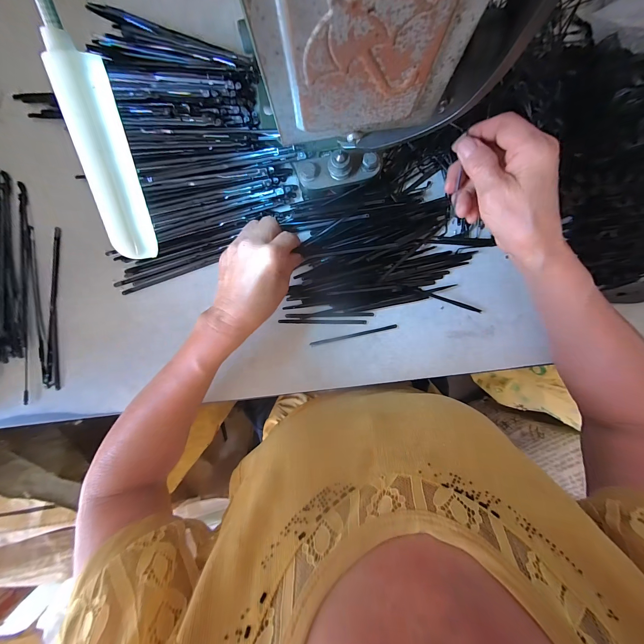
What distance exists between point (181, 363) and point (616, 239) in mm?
451

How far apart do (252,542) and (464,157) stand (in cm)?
33.3

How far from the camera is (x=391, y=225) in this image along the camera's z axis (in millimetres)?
311

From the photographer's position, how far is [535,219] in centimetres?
21.2

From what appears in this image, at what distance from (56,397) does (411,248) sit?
17.37 inches

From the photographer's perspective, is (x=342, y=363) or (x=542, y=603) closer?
(x=542, y=603)

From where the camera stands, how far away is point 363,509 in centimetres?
19.4

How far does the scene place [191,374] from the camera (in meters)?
0.254

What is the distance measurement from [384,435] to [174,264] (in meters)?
0.290

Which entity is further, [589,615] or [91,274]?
[91,274]

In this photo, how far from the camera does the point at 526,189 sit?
209 millimetres

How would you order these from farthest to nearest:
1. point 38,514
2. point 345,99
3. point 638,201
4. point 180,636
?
point 38,514 → point 638,201 → point 180,636 → point 345,99

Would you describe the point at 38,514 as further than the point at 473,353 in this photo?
Yes

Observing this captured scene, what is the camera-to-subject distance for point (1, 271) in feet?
1.095

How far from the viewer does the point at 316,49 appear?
11.1 cm

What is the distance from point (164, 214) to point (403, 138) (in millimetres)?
254

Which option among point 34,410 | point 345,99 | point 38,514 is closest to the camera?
point 345,99

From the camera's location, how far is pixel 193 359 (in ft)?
0.844

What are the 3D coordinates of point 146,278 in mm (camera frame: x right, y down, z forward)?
(-205, -51, 335)

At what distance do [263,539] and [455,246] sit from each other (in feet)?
1.054

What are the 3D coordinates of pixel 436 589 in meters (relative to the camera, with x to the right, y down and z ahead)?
(0.061, 0.143, 0.154)

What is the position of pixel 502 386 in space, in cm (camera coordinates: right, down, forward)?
(53.5, 19.1, 85.1)

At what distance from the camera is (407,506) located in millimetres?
190
